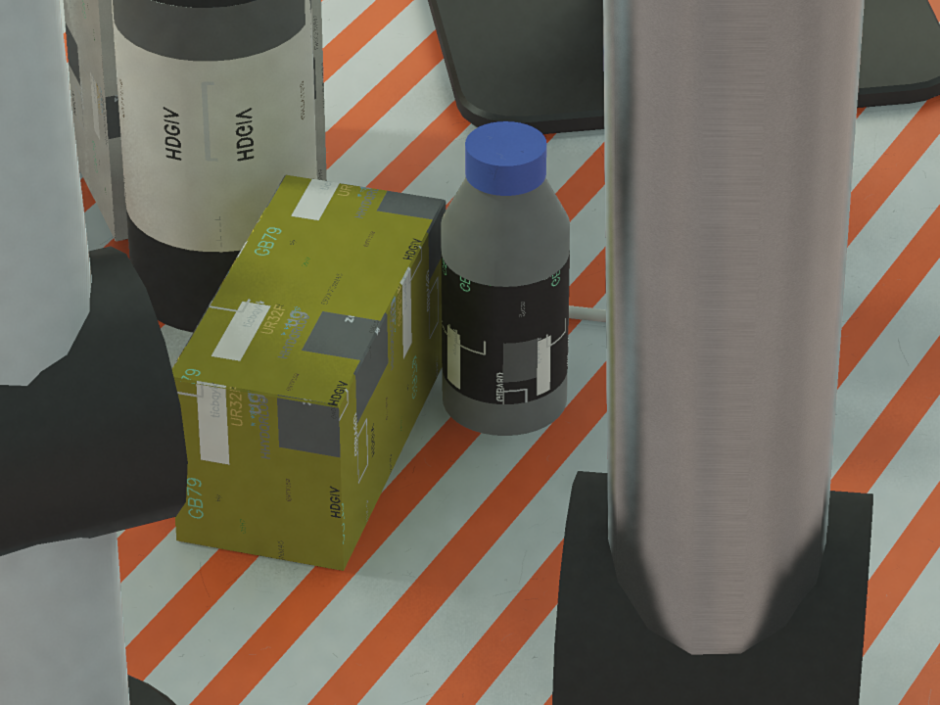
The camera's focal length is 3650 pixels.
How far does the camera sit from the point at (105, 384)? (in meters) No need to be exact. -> Approximately 1.1 m.
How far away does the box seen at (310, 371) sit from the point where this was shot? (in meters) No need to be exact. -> Approximately 1.3 m.
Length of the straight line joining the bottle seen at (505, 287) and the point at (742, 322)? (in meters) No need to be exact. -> Approximately 0.5 m.
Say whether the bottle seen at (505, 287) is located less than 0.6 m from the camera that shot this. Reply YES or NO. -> NO.
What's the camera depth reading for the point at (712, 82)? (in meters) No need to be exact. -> Approximately 0.8 m.
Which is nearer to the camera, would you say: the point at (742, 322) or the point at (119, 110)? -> The point at (742, 322).
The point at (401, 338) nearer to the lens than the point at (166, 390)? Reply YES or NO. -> NO.
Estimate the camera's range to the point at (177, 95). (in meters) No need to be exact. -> Approximately 1.4 m.
